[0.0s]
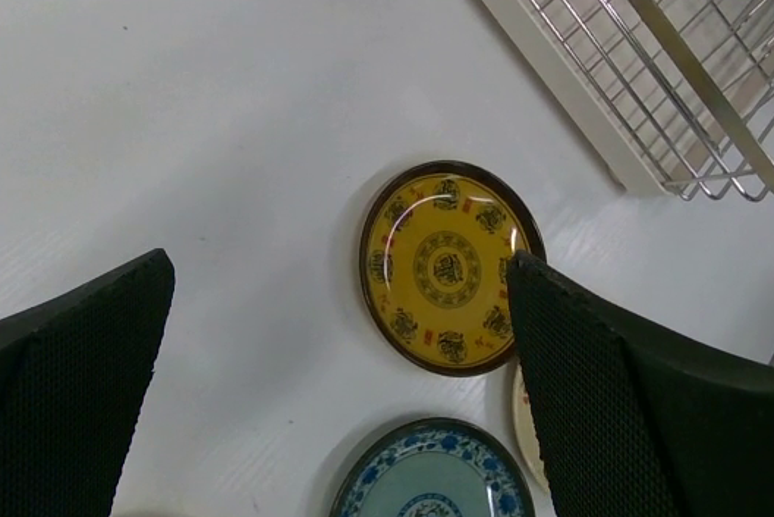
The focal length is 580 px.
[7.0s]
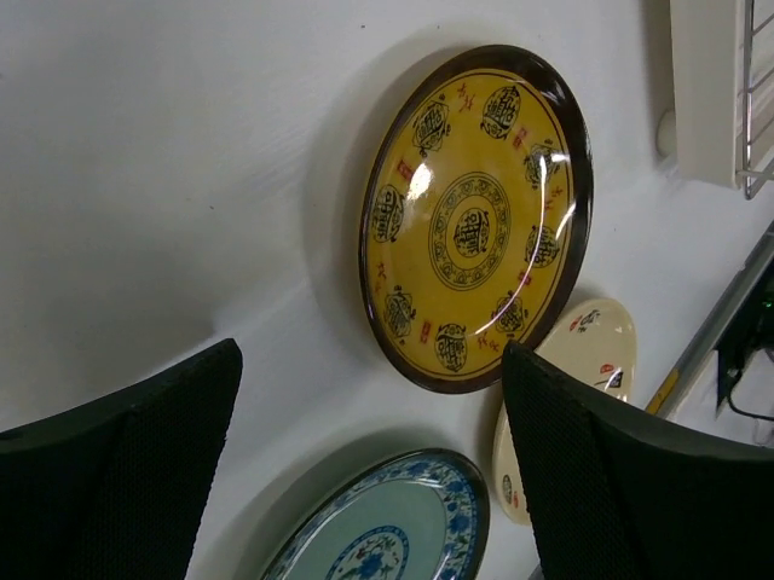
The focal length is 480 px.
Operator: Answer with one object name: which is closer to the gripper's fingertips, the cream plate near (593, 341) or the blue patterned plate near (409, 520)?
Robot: The blue patterned plate.
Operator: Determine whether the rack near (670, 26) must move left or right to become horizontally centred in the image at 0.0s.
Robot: Left.
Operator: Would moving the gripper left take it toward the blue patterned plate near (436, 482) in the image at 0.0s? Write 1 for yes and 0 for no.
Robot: 0
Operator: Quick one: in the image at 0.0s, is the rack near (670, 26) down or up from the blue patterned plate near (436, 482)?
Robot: Up.
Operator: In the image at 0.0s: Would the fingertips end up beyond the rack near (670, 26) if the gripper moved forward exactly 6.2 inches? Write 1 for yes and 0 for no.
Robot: 0
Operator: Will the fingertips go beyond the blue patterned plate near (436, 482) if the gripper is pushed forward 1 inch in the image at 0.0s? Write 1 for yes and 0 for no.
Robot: 1
